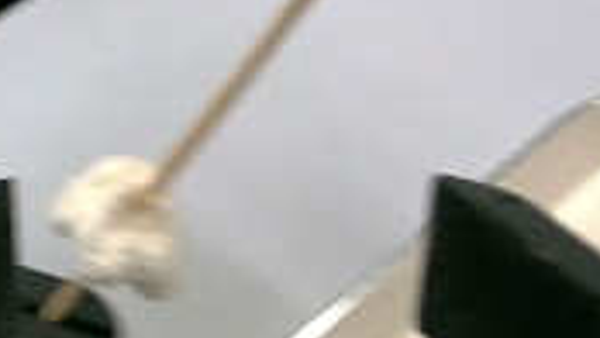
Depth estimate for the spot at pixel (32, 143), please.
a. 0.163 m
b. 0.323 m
b.
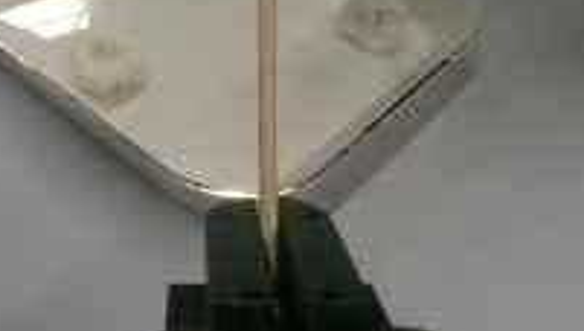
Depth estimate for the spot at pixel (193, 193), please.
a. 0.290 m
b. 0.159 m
b.
